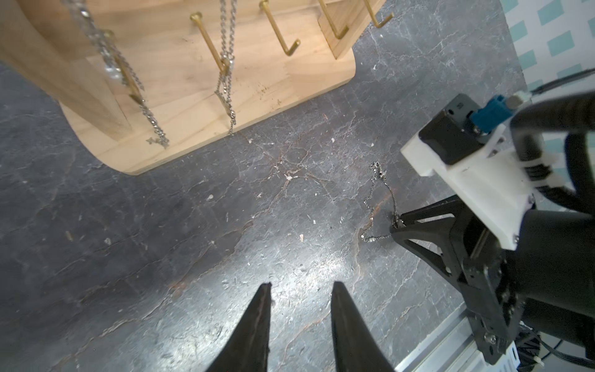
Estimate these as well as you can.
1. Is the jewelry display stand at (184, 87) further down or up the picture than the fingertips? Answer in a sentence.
In the picture, the jewelry display stand at (184, 87) appears further up.
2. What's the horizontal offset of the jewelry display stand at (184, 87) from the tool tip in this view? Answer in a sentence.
To line the gripper up with the jewelry display stand at (184, 87), it needs to move 92 mm left.
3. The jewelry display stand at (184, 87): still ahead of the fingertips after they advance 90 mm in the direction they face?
yes
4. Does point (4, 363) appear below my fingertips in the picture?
Yes.
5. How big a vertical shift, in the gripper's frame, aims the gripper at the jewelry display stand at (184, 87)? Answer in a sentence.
The up/down move of the end effector in its own frame that lines it up with the jewelry display stand at (184, 87) is 75 mm up.
